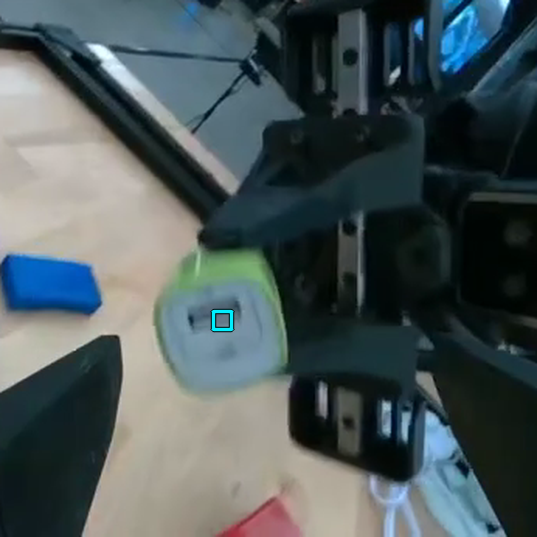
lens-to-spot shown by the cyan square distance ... 11.2 cm.
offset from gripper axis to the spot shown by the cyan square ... Left by 1.2 cm, up by 0.5 cm.
